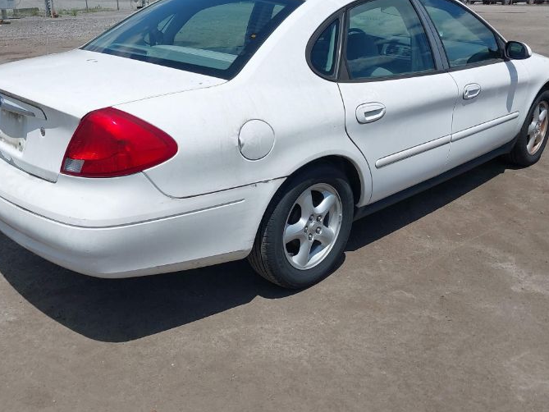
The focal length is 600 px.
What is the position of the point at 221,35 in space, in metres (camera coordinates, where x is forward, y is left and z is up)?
(3.44, 0.31, 0.99)

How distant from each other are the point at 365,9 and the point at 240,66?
1.09 metres

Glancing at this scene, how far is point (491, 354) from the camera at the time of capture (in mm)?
2963

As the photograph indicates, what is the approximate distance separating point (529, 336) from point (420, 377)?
723 mm

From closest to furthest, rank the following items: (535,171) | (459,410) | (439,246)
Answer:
(459,410), (439,246), (535,171)

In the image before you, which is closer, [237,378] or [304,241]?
[237,378]

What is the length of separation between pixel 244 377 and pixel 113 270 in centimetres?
77

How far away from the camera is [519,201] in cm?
491

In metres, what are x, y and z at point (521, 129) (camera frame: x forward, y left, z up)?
(5.21, -2.13, 0.66)

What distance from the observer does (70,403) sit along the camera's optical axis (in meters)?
2.57

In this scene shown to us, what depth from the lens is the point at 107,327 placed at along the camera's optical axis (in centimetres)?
312

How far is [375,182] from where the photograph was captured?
366 cm

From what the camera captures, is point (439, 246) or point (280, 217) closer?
point (280, 217)

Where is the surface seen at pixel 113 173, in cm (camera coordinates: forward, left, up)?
(258, 70, 14)

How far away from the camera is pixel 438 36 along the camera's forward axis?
409 centimetres

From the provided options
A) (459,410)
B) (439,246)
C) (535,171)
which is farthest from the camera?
(535,171)

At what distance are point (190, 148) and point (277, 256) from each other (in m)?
0.84

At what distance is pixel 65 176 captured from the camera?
8.77 feet

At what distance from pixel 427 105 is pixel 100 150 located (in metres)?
2.21

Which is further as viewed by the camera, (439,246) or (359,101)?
(439,246)

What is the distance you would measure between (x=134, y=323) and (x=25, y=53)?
415 inches

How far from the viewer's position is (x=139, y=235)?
104 inches

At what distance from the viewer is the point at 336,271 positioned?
3.75 meters
